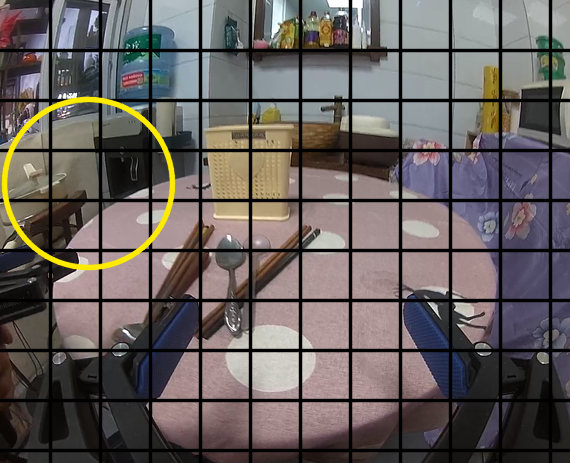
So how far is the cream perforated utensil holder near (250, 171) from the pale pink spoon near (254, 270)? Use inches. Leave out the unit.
6.9

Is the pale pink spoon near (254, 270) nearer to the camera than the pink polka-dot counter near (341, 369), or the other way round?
pink polka-dot counter

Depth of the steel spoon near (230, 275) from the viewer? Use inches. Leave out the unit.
11.0

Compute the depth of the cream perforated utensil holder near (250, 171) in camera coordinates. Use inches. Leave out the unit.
15.4

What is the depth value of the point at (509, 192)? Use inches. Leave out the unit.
25.3

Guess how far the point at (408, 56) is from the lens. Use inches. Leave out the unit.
38.9

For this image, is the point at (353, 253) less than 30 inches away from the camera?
Yep.

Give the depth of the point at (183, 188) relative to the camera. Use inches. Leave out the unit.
23.9

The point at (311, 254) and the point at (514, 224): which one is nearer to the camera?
point at (311, 254)

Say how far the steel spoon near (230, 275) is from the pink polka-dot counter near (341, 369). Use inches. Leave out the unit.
6.3

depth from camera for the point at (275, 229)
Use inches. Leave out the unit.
15.6

